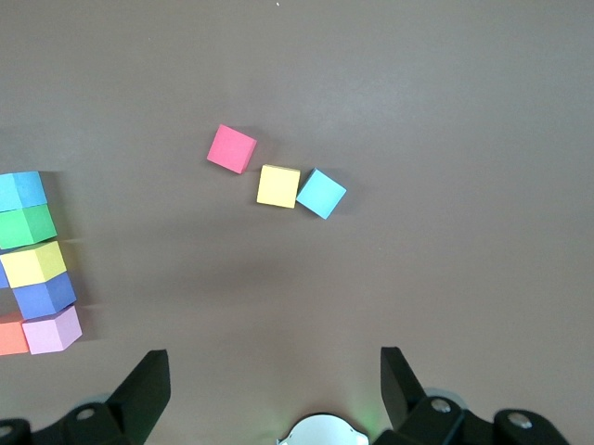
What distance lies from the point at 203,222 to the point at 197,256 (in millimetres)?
67

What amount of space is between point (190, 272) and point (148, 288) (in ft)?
0.293

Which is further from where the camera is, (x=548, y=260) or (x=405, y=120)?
(x=548, y=260)

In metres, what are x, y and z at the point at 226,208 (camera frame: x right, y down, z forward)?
(-0.130, -0.028, 0.647)

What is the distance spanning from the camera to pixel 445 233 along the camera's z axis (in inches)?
25.67

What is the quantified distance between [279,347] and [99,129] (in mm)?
518

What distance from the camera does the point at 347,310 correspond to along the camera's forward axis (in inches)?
26.98

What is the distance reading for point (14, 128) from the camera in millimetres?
622

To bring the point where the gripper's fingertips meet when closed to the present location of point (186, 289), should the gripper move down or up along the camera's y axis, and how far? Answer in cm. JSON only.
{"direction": "down", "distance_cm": 6.5}

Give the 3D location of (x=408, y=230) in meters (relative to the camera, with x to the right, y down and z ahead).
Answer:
(0.199, 0.012, 0.652)

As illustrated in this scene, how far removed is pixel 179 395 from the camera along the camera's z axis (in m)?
0.727

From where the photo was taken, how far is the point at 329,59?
1.948 feet

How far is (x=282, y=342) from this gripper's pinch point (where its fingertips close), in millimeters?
564

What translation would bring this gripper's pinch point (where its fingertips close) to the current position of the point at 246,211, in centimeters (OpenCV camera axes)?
(-8.4, -8.2, 48.4)

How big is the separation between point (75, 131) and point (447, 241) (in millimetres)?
692

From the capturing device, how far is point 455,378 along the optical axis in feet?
2.339

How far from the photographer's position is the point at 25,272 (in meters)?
0.611

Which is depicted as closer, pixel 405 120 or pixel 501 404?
pixel 405 120

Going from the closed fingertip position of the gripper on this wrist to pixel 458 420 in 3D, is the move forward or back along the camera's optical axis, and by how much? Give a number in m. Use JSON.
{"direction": "back", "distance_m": 0.066}

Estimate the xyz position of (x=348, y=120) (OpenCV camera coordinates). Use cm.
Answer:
(8.4, -17.8, 61.4)

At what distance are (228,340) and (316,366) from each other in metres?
0.181

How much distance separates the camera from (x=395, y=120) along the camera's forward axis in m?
0.613

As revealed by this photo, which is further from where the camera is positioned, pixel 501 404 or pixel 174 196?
pixel 501 404

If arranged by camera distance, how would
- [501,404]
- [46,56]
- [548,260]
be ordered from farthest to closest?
[501,404], [548,260], [46,56]

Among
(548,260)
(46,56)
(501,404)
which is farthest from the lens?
(501,404)

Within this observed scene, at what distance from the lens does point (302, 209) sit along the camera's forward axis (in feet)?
2.121

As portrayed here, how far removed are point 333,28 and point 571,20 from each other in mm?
384
